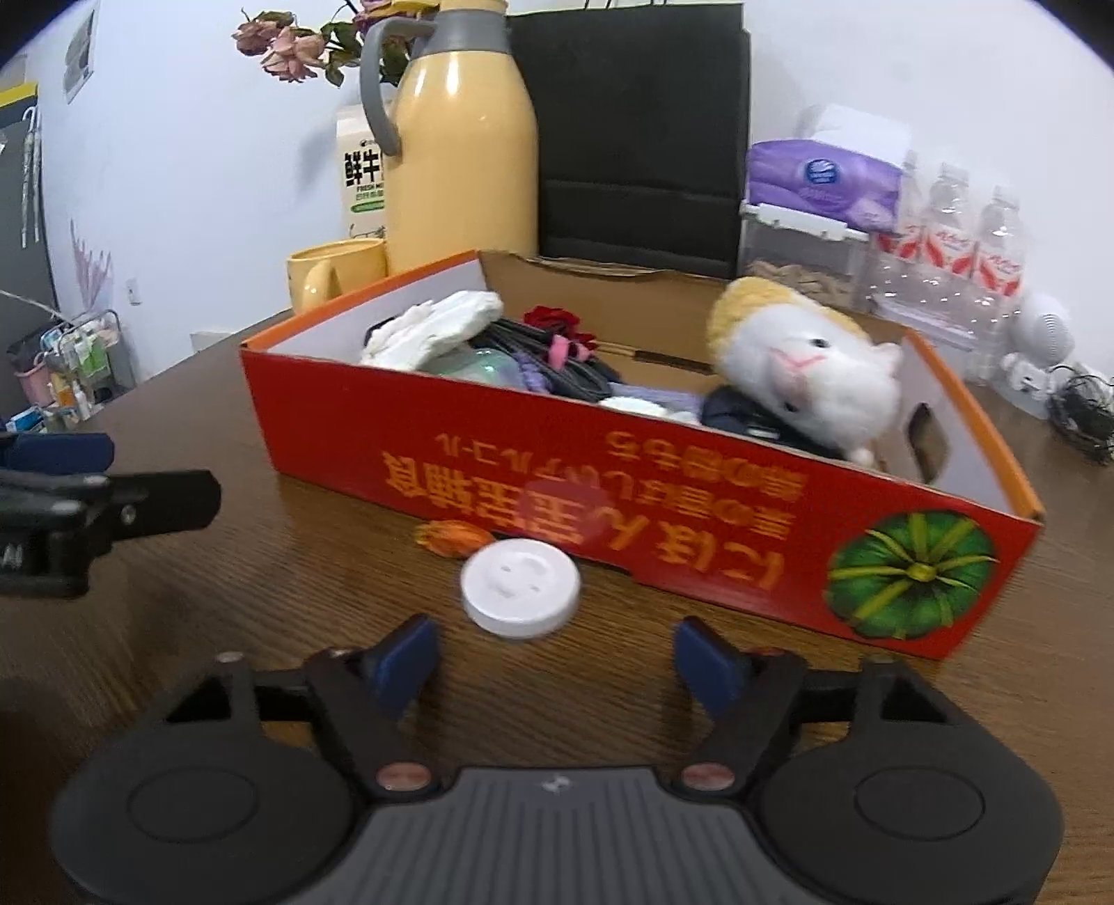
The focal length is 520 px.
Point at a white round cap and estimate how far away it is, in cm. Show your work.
Position in the image: (521, 589)
Edges: (460, 589), (581, 589)
Span in pixels = 581 - 460 = 121 px
Physical span ≈ 4.1 cm
Depth = focal length * physical span / span in pixels = 520 * 4.1 / 121 = 17.6 cm
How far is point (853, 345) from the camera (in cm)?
17.0
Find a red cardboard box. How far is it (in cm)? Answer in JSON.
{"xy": [626, 479], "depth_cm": 15.8}
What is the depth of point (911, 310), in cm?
36.8
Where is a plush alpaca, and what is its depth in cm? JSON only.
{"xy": [807, 355], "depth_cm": 16.5}
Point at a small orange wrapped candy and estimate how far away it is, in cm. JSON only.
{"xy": [453, 538], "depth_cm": 19.2}
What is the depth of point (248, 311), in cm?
88.4
